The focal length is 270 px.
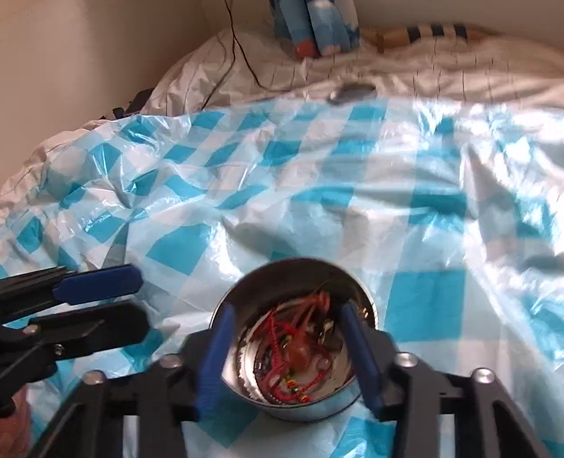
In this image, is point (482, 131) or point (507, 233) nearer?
point (507, 233)

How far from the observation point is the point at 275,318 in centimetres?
18.2

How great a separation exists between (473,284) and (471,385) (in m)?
0.11

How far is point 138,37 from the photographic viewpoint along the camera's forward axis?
2.174 feet

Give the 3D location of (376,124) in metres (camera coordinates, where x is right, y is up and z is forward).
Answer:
(0.140, 0.157, 0.368)

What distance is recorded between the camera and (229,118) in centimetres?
54.2

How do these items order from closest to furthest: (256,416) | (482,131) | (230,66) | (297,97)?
(256,416) < (482,131) < (297,97) < (230,66)

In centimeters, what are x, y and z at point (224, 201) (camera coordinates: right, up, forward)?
(-7.4, 3.6, 34.4)

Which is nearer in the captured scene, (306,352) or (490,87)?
(306,352)

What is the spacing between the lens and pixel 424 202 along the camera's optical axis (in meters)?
0.23

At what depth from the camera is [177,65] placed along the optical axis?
654 mm

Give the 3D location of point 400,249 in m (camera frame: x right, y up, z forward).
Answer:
(0.096, -0.016, 0.207)

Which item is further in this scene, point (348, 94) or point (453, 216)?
point (348, 94)

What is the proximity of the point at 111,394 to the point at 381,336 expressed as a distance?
9.7 cm

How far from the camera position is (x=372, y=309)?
0.14 metres

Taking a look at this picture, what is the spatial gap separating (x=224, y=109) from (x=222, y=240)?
42.9cm

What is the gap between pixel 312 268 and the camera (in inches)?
6.96

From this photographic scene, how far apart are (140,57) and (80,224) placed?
2.298ft

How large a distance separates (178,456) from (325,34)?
0.81 m

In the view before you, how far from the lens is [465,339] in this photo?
0.403 ft

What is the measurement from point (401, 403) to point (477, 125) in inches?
16.17

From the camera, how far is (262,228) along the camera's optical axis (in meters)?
0.25

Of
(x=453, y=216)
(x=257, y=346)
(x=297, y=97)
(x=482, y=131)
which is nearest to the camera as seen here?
(x=257, y=346)
